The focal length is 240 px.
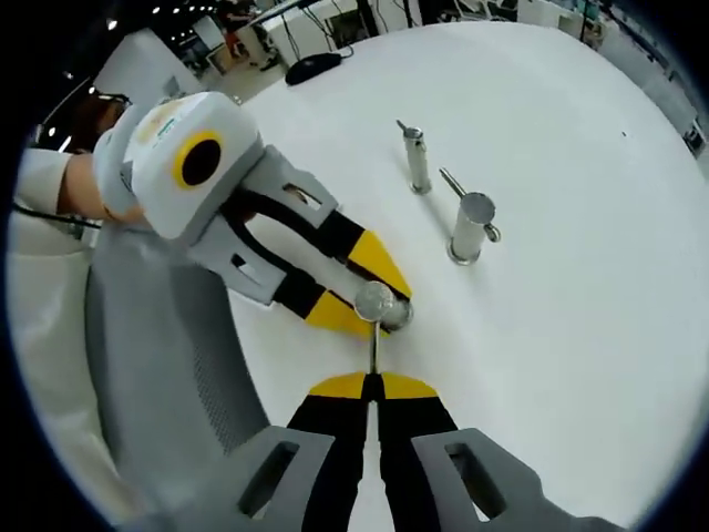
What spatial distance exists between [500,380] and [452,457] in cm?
10.9

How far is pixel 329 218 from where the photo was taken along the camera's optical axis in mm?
129

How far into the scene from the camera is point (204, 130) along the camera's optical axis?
0.212 feet

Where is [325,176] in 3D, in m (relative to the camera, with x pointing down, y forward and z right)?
(-0.094, 0.221, -0.041)

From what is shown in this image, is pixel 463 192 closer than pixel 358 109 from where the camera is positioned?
Yes

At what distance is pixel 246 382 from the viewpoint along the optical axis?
8.52 inches

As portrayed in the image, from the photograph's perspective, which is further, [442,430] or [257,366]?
[257,366]

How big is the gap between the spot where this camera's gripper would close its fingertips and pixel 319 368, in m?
0.063

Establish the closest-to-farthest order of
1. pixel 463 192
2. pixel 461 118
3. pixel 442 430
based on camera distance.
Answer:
pixel 442 430
pixel 463 192
pixel 461 118

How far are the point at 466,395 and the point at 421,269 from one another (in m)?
0.099

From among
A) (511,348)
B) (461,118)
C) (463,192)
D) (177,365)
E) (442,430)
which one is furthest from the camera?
(461,118)

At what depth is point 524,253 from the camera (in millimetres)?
152

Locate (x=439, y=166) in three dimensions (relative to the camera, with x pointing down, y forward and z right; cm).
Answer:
(-9.3, 19.0, 6.6)

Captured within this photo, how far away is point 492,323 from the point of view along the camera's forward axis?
0.147m

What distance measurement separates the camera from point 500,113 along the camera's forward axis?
19.0cm

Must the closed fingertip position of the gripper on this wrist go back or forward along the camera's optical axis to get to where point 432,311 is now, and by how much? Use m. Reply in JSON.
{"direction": "forward", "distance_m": 0.035}

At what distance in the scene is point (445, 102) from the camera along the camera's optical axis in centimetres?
21.2

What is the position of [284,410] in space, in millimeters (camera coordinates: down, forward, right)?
(121, 168, -71)

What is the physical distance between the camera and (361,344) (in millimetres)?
168

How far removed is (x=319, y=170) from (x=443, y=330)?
192 millimetres

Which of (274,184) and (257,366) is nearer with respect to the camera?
(274,184)

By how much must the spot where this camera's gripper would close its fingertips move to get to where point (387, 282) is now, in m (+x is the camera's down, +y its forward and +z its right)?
(-0.055, 0.007, 0.008)

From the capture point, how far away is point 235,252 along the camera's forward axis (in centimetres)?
11.5

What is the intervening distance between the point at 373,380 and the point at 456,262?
0.352 ft

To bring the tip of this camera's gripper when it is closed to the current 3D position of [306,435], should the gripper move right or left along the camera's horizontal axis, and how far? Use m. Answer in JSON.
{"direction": "left", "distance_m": 0.023}

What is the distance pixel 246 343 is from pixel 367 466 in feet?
0.505

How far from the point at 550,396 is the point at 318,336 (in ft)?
0.629
